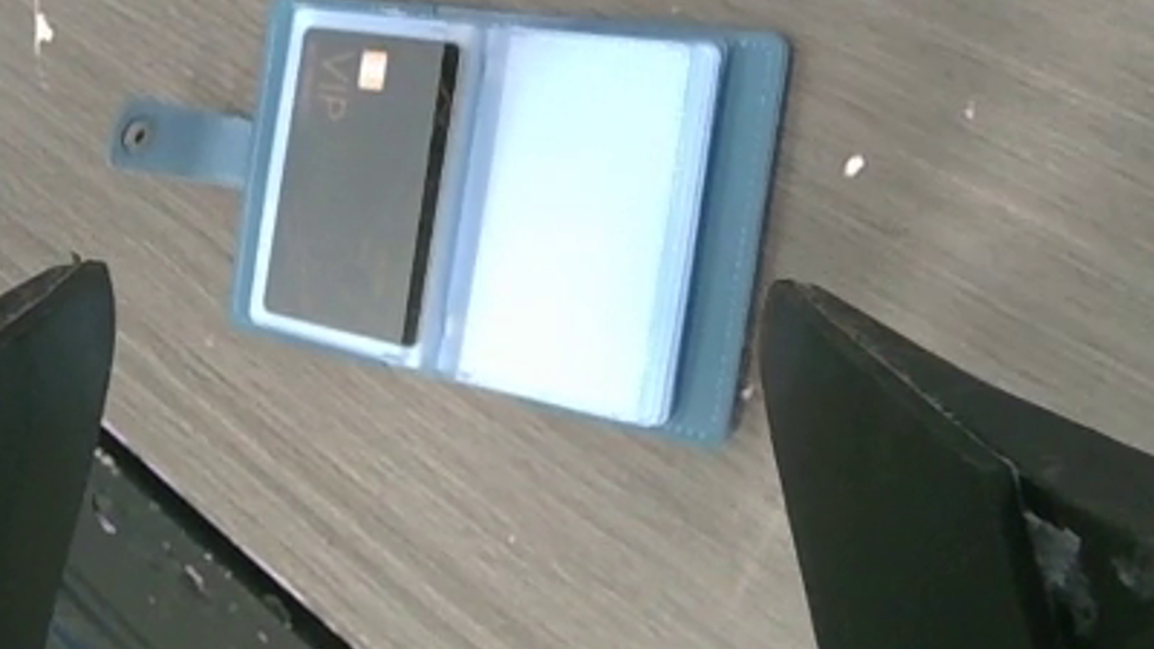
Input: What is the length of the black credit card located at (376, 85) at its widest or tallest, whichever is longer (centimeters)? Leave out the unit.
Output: 8.4
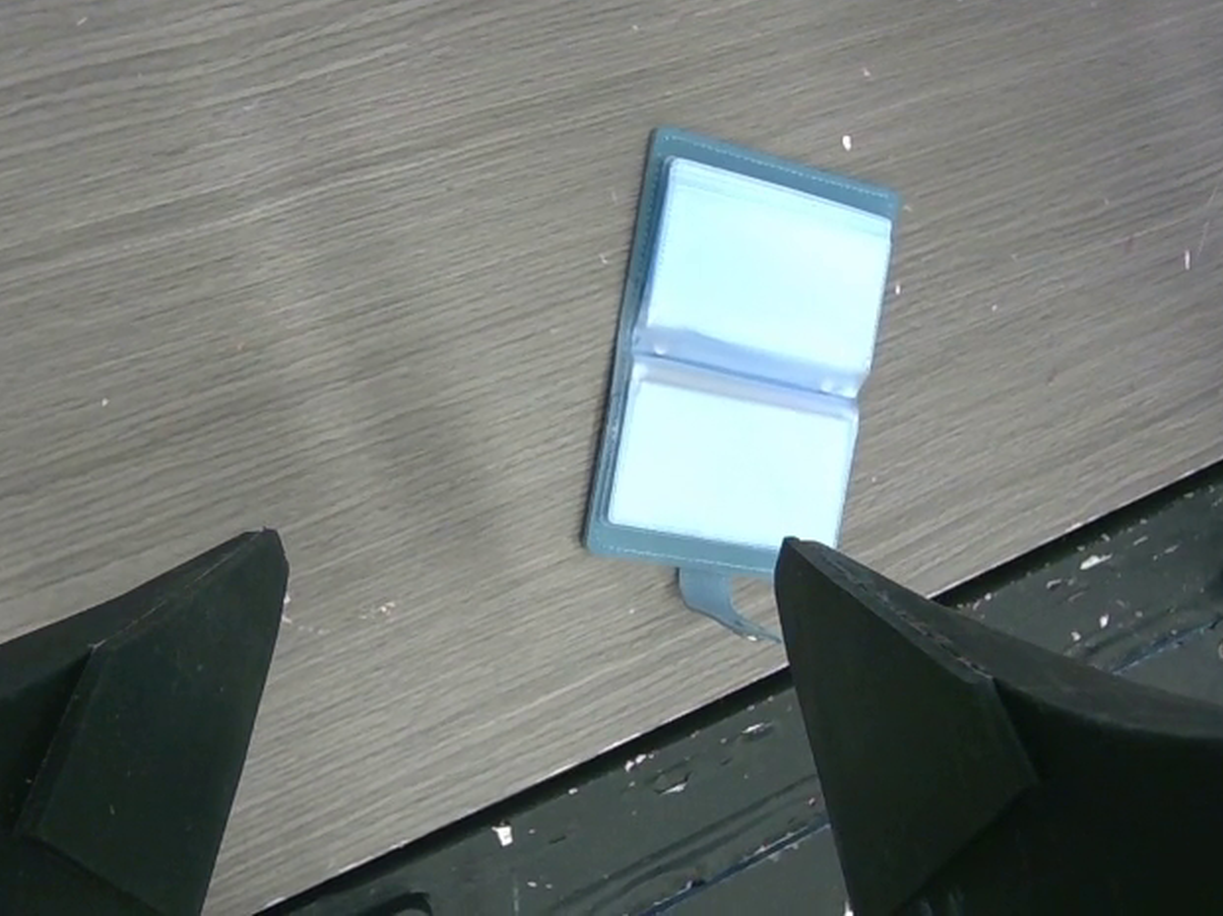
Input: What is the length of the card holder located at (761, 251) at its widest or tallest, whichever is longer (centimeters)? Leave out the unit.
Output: 17.4
